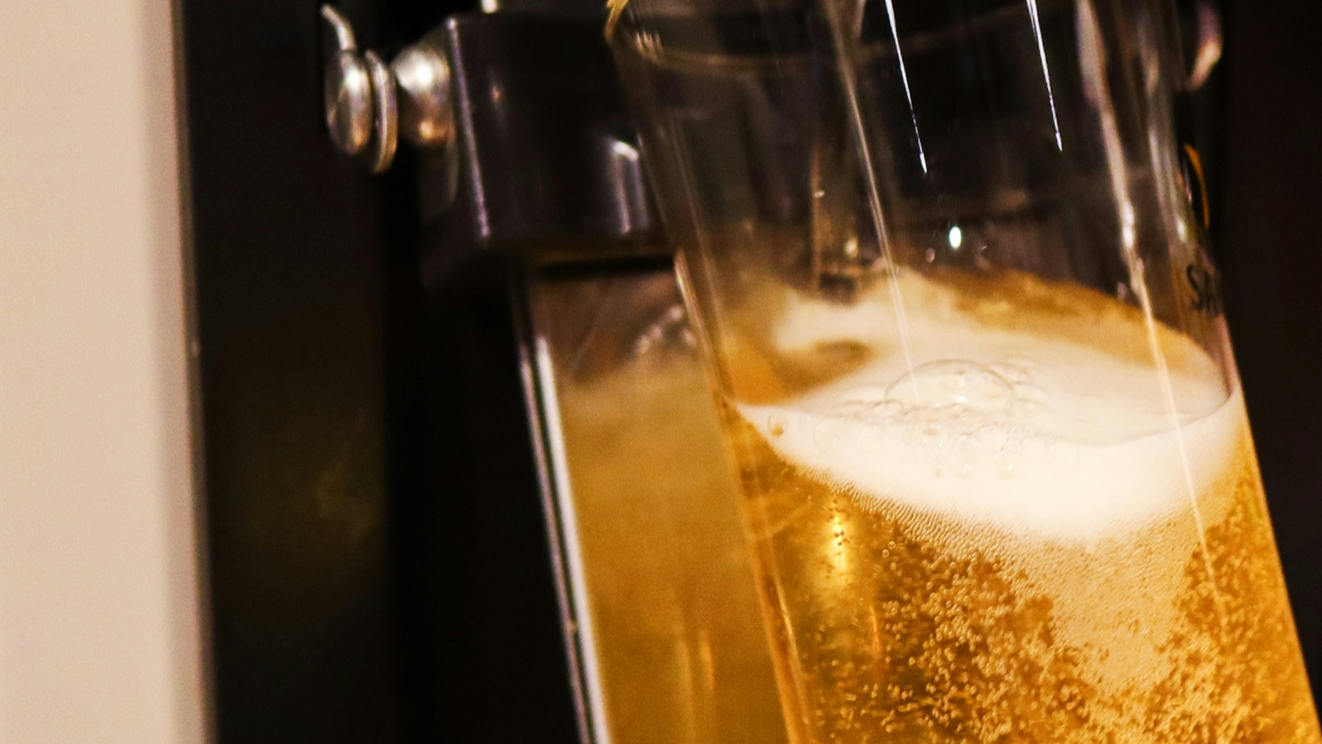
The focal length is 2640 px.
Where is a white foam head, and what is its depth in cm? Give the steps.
Location: (1004, 416)
Edges: (745, 407), (1233, 445)
Apparent span = √((1233 - 745)² + (445 - 407)²) = 489 px
True span ≈ 6.3 cm
Depth = focal length · true span / apparent span = 2640 · 6.3 / 489 = 34.0 cm
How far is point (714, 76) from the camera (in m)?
0.342
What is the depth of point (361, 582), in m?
0.395
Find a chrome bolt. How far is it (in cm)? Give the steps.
Location: (384, 95)
Edges: (320, 25), (444, 144)
Apparent span = √((444 - 320)² + (144 - 25)²) = 172 px
True span ≈ 2.4 cm
Depth = focal length · true span / apparent span = 2640 · 2.4 / 172 = 36.8 cm
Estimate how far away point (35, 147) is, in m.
0.368
